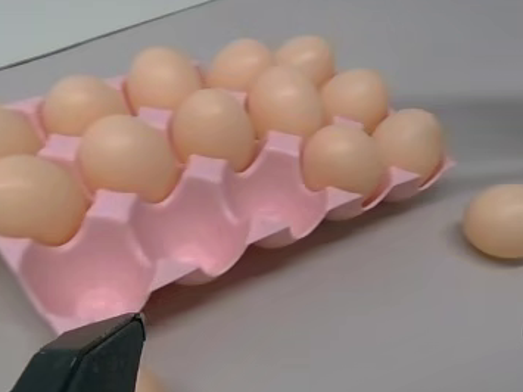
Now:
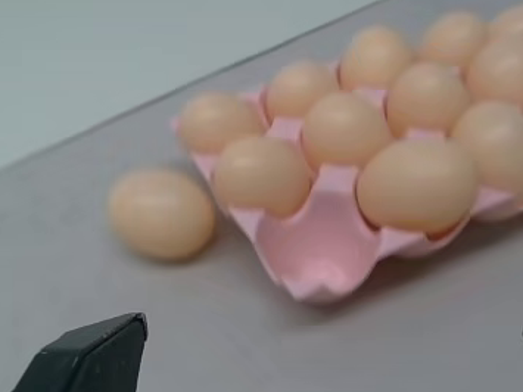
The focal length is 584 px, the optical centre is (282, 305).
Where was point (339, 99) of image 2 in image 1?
[117, 121]
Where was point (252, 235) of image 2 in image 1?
[15, 265]
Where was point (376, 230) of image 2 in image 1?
[153, 260]
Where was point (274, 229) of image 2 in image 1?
[43, 258]
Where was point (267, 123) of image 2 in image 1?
[43, 138]
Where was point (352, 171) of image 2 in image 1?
[131, 198]
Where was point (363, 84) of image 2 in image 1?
[148, 105]
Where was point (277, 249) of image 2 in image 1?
[47, 280]
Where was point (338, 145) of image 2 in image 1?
[116, 168]
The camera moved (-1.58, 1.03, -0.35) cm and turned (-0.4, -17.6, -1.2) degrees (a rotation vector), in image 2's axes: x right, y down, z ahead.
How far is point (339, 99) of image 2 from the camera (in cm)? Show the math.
Same point in image 1: (117, 121)
Lens distortion: small
Corrected for the turn = (117, 121) rotated by (0.4, 17.6, 1.2) degrees = (304, 122)
Shift in x = 304 - 339 = -35 px
Pixels from centre = 304 - 282 = 22 px
Depth = (focal length × move right - pixels from centre × move ahead) / shift = (584 × (-1.58) - 22 × (-0.35)) / (-35) = (-922.72 - (-7.7)) / (-35) = -915.02 / (-35) = 26.1 cm
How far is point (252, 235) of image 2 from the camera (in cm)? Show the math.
Same point in image 1: (15, 265)
Lens distortion: small
Corrected for the turn = (15, 265) rotated by (0.4, 17.6, 1.2) degrees = (211, 261)
Shift in x = 211 - 252 = -41 px
Pixels from centre = 211 - 282 = -71 px
Depth = (focal length × move right - pixels from centre × move ahead) / shift = (584 × (-1.58) - (-71) × (-0.35)) / (-41) = (-922.72 - 24.85) / (-41) = -947.57 / (-41) = 23.1 cm
